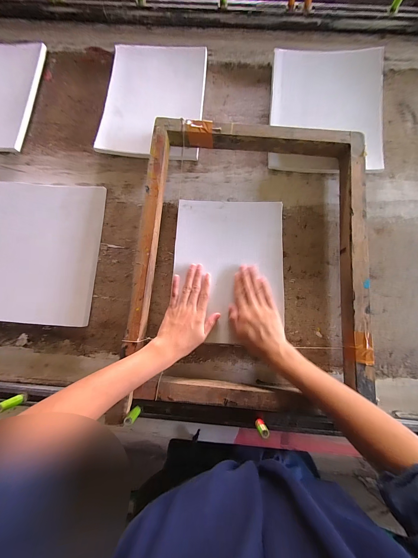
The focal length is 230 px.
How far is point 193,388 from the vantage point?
1.166 feet

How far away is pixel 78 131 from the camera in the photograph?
19.79 inches

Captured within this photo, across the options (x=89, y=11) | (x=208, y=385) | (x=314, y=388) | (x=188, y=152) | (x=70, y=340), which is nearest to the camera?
(x=314, y=388)

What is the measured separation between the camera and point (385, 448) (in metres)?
0.257

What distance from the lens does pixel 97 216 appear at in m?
0.453

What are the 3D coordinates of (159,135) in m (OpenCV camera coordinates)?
(-0.094, -0.275, 0.436)

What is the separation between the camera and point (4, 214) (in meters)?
0.430

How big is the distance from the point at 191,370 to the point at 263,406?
5.13 inches

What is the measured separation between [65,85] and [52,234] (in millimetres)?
377

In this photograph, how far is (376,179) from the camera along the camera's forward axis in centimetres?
47.0

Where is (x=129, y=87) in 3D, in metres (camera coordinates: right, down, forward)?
(-0.172, -0.415, 0.494)

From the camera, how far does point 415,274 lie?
1.414 ft

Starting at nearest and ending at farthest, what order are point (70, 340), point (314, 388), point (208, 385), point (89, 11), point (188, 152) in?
point (314, 388) < point (208, 385) < point (70, 340) < point (188, 152) < point (89, 11)

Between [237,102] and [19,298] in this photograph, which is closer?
[19,298]

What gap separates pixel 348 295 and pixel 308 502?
298mm

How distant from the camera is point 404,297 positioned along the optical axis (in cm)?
42.4

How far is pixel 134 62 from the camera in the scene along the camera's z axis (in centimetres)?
50.4

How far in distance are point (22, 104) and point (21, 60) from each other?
0.098 metres

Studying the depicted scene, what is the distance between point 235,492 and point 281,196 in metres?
0.464

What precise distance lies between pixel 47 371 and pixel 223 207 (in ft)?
1.461

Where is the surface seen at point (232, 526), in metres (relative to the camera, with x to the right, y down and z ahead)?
(0.019, 0.194, 0.178)

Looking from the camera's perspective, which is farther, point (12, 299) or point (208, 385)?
point (12, 299)

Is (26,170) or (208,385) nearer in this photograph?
(208,385)
